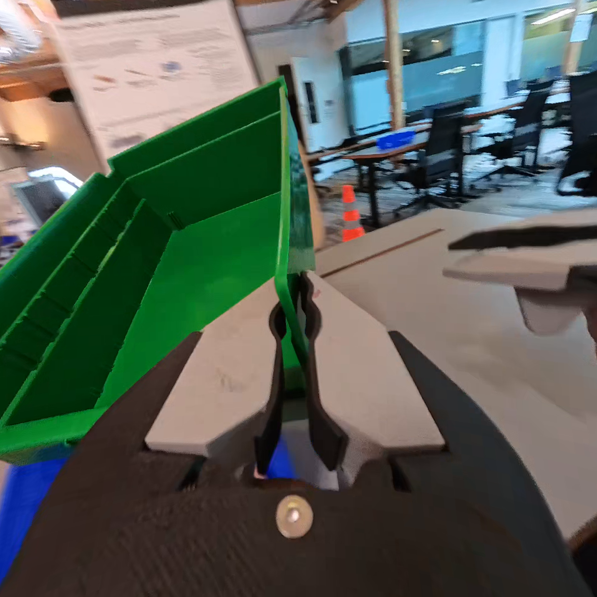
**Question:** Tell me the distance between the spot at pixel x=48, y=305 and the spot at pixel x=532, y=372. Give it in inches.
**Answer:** My estimate is 19.7 inches.

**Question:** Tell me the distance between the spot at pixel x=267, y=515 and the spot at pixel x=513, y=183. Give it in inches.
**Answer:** My estimate is 185.6 inches.

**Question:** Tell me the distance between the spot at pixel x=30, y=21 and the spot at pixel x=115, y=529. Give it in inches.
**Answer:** My estimate is 206.0 inches.

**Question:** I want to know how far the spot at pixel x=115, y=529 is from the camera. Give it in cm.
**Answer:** Estimated at 4.8 centimetres.

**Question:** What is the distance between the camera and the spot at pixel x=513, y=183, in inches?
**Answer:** Around 147.0 inches.

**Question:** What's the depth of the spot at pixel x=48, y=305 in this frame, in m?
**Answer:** Around 0.219 metres.

